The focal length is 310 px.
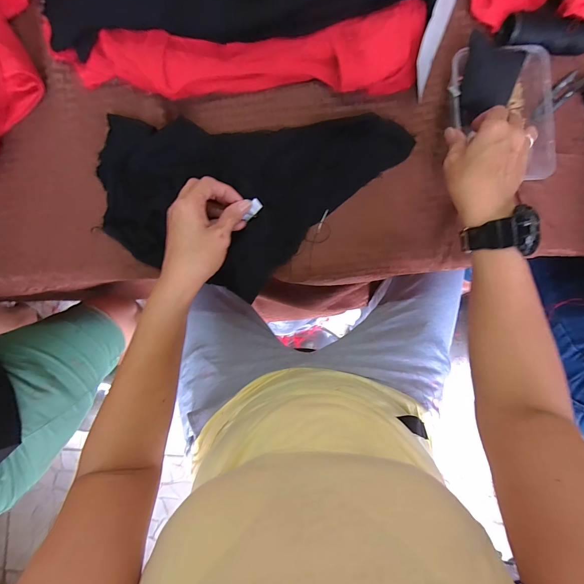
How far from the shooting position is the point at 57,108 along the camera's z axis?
43.0 centimetres

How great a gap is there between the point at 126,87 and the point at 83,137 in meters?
0.092

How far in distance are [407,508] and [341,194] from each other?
0.363 meters

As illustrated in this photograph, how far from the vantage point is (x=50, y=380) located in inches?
21.83

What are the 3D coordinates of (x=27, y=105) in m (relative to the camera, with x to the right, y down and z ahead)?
(-0.357, -0.251, 0.426)

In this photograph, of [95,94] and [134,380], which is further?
[95,94]

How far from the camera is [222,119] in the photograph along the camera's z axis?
1.417ft

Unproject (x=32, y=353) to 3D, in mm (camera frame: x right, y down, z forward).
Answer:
(-468, 112, 554)

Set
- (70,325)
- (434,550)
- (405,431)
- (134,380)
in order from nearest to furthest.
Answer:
(434,550) < (134,380) < (405,431) < (70,325)

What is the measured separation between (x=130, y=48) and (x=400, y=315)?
21.32 inches

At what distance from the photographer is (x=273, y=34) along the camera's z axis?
0.404 metres

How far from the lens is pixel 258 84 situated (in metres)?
0.434

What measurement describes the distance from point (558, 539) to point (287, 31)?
565mm

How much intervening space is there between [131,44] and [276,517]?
52.0 centimetres

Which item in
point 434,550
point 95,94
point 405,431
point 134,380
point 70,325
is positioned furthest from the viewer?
point 70,325

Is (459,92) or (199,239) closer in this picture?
(199,239)

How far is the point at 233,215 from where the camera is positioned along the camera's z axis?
35.0 cm

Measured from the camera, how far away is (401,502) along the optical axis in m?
0.222

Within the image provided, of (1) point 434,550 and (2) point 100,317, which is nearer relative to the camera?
(1) point 434,550

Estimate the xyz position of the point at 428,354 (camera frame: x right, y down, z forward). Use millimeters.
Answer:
(230, 106, 517)

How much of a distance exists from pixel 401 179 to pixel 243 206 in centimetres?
22.9

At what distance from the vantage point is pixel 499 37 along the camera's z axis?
438mm

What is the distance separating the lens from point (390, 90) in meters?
0.438
